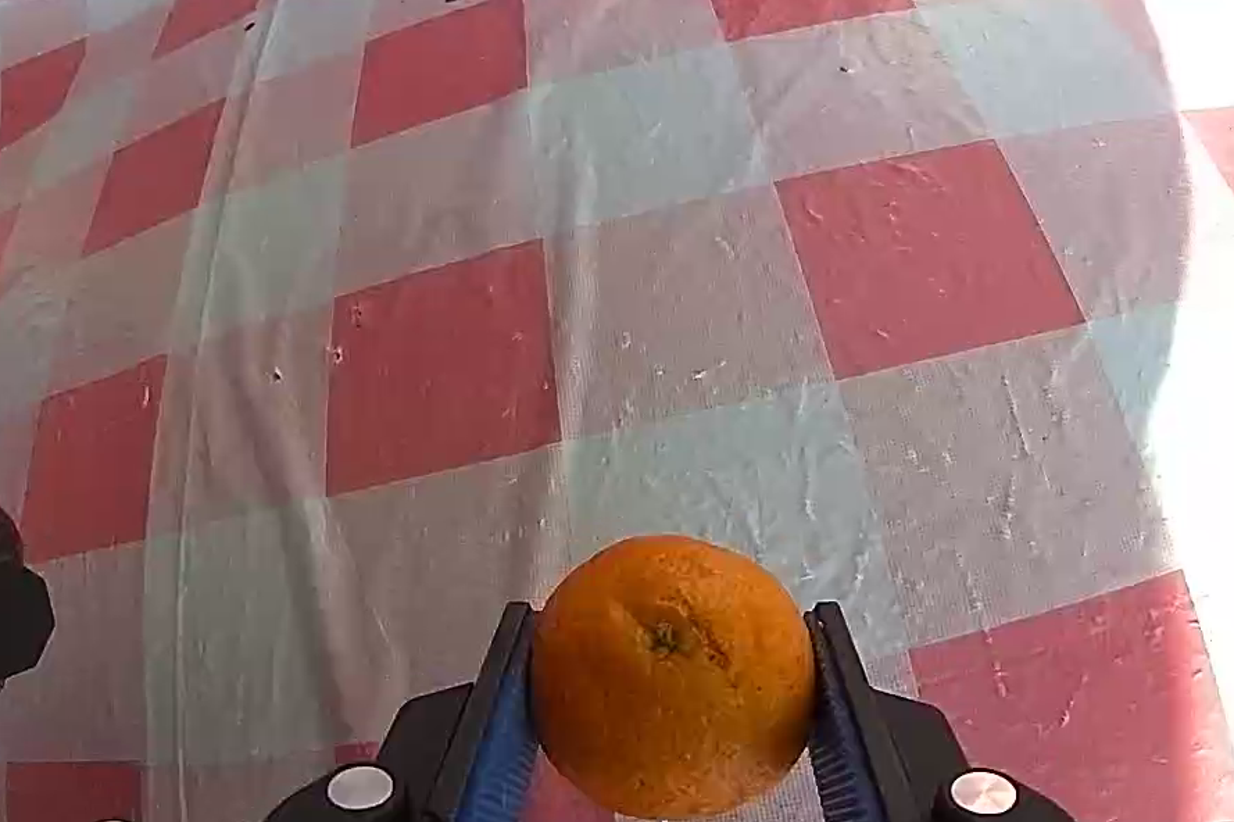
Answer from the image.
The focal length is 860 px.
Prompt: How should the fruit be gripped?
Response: Hold it gently but firmly around its sides so it doesn't bruise or slip.

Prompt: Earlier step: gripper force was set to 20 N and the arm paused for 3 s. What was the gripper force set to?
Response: The gripper force was set to 20 N.

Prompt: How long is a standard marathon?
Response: A standard marathon is about 42.2 kilometres long.

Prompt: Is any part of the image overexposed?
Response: Yes, the right edge.

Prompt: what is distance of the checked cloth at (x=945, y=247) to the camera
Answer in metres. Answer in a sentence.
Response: The camera sees the checked cloth at (x=945, y=247) at a depth of 0.179 metres.

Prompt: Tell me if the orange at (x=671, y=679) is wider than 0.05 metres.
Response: No.

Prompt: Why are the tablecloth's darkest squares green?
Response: They aren't green; they're red.

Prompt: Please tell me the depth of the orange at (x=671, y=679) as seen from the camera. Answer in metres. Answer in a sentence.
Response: From the look of it, the orange at (x=671, y=679) is 0.094 metres from the camera.

